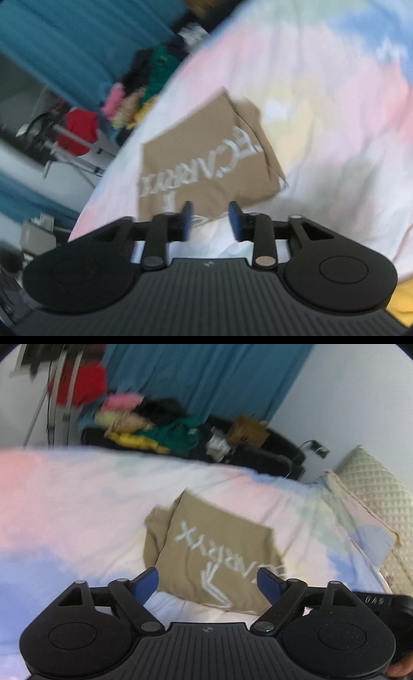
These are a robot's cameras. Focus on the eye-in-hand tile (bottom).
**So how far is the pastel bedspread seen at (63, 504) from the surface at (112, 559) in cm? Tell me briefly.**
Approximately 14.5cm.

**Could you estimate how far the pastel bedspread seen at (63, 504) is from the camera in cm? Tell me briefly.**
It's 26.6cm away.

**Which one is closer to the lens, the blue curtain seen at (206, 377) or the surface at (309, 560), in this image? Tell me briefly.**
The surface at (309, 560), I think.

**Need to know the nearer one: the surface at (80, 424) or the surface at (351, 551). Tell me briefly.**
Closer: the surface at (351, 551)

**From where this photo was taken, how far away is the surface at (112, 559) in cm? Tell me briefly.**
Roughly 24.9cm.

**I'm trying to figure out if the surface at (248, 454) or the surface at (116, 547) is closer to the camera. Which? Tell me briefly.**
The closer one is the surface at (116, 547).

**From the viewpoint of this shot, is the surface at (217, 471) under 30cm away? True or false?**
false

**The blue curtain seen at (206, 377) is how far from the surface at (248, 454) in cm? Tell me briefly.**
It's about 84.2cm.

